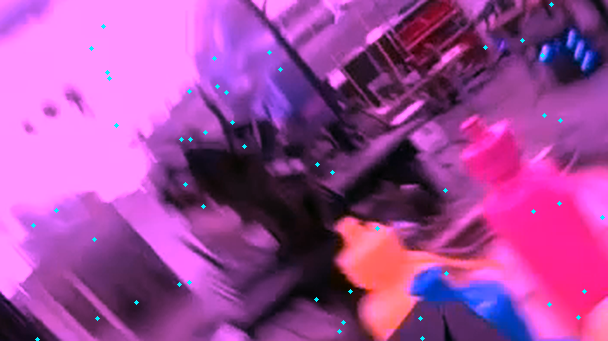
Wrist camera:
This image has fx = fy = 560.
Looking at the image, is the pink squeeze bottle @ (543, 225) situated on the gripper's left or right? Right.
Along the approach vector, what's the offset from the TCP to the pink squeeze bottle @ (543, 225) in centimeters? 32 centimetres.
